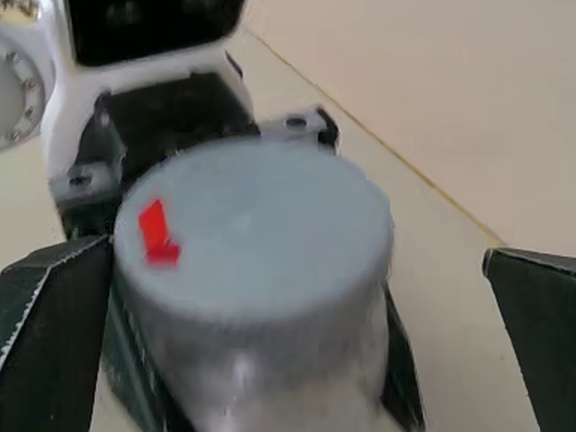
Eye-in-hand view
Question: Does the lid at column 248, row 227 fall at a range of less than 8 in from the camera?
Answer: Yes

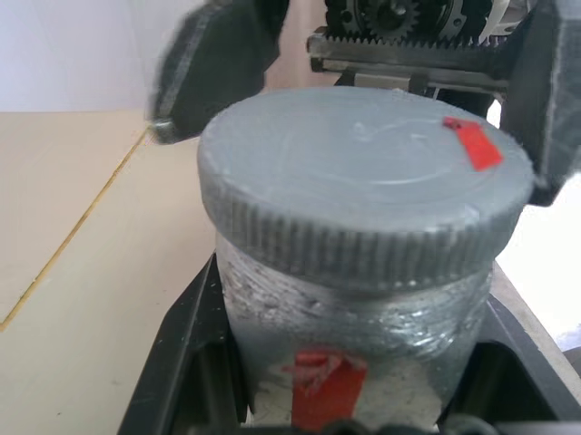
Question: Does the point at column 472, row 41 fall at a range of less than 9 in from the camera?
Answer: Yes

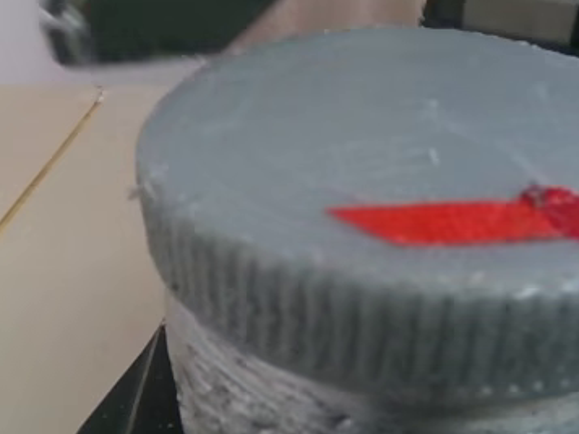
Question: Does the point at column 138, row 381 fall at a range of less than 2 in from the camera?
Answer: No

